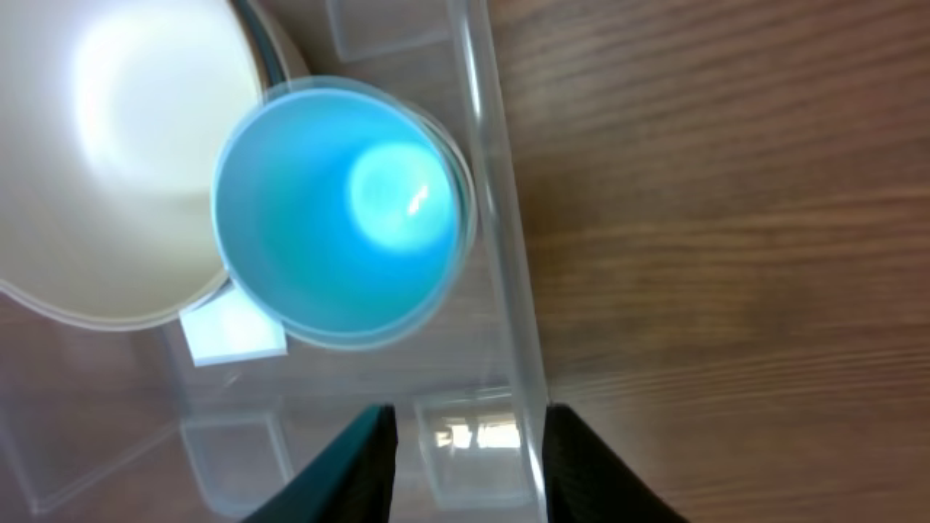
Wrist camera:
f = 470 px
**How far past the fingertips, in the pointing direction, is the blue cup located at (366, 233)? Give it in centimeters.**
13.2 centimeters

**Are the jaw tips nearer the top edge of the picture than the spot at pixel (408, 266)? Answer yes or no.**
No

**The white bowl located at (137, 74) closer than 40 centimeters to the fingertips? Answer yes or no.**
Yes

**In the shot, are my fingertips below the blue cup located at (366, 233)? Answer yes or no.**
Yes

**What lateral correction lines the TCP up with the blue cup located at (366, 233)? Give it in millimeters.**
Left by 44 millimeters

